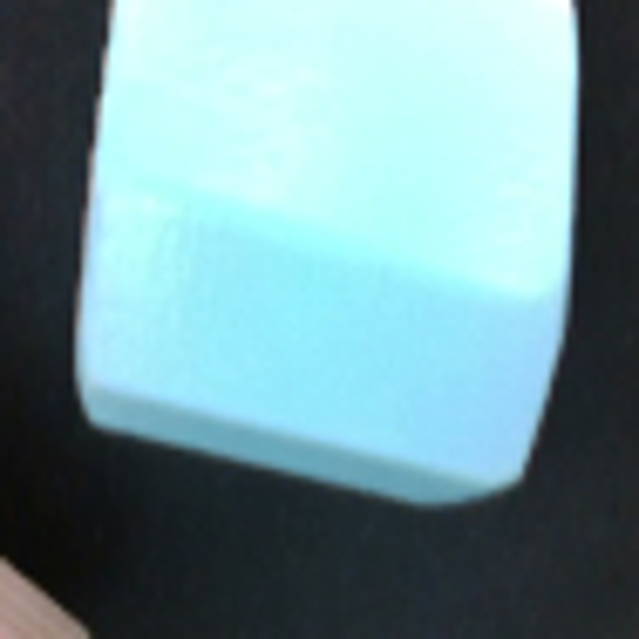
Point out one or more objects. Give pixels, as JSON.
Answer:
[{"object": "carton", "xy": [329, 200]}]

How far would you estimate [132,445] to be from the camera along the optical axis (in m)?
0.151

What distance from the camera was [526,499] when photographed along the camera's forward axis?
15.3 centimetres

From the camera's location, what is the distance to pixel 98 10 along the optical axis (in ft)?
0.407

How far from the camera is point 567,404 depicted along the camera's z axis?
0.145 meters

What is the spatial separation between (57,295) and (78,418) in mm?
18

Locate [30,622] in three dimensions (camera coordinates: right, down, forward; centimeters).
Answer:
(-4.9, 3.8, 13.9)

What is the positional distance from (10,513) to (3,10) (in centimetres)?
7.1

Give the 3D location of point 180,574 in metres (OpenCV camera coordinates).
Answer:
(-0.027, 0.037, 0.161)

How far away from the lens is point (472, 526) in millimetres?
155

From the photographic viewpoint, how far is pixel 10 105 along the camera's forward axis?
0.129 meters

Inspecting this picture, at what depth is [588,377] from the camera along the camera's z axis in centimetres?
14.3

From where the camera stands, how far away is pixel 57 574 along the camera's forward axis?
0.161 m

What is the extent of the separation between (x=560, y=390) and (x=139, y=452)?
0.076m
